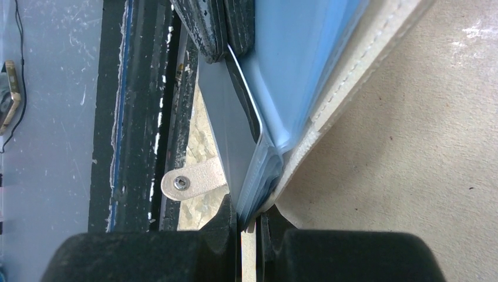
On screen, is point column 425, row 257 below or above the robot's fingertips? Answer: below
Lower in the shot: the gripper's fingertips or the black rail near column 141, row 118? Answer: the gripper's fingertips
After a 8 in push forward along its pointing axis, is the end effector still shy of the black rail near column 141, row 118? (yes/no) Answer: no
